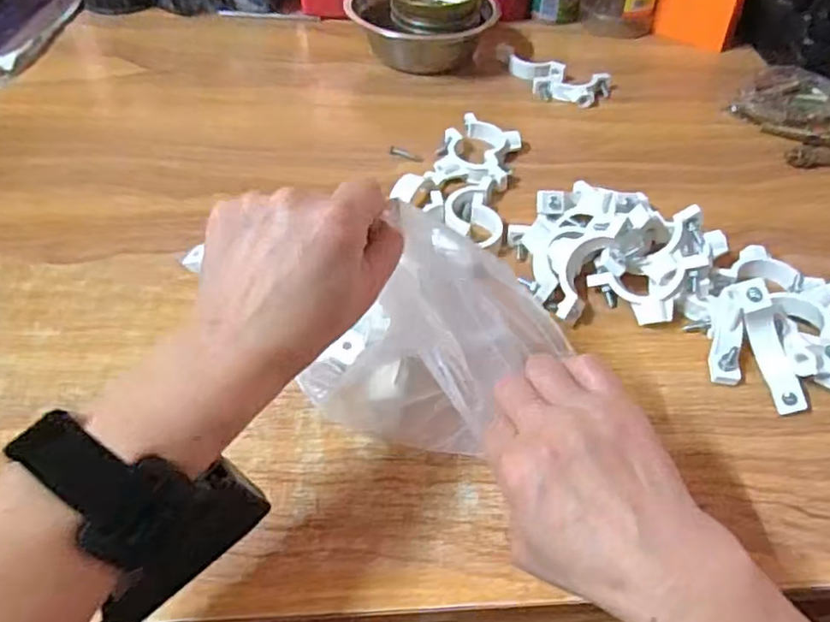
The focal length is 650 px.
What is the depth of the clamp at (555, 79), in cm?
72.2
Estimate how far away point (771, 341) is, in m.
0.422
